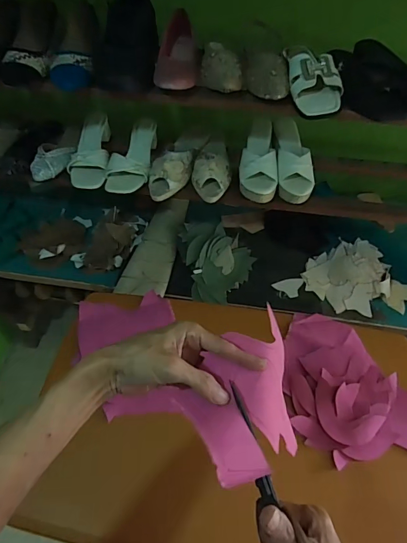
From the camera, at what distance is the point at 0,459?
1.048 ft

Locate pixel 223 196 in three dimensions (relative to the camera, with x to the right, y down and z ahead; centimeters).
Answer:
(4.4, -16.7, 86.2)

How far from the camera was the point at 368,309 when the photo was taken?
3.184ft

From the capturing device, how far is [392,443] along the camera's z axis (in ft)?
2.330

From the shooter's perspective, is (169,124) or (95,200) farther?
(95,200)

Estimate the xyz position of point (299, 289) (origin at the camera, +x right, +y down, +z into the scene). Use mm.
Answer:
(248, 47, 1003)

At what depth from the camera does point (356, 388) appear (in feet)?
2.460

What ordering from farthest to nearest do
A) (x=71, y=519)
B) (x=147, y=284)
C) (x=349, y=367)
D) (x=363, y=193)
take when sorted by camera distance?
(x=363, y=193), (x=147, y=284), (x=349, y=367), (x=71, y=519)

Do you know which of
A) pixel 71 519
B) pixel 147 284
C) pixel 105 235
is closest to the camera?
pixel 71 519

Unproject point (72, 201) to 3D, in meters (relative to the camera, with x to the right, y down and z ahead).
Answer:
(-0.411, -0.219, 1.216)

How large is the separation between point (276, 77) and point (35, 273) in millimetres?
800

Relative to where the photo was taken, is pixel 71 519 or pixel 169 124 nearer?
pixel 71 519

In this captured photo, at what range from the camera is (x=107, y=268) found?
103.4 centimetres

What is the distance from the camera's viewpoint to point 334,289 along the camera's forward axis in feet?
3.279

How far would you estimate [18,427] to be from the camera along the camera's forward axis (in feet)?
1.092

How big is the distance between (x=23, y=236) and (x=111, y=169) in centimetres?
39.5

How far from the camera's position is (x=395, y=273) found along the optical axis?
1.116 meters

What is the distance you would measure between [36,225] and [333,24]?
36.94 inches

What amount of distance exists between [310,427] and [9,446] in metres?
0.550

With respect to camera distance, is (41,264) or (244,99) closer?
(244,99)

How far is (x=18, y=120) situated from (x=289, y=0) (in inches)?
29.75

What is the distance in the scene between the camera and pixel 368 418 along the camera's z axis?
28.45 inches

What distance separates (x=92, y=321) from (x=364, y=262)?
0.680m
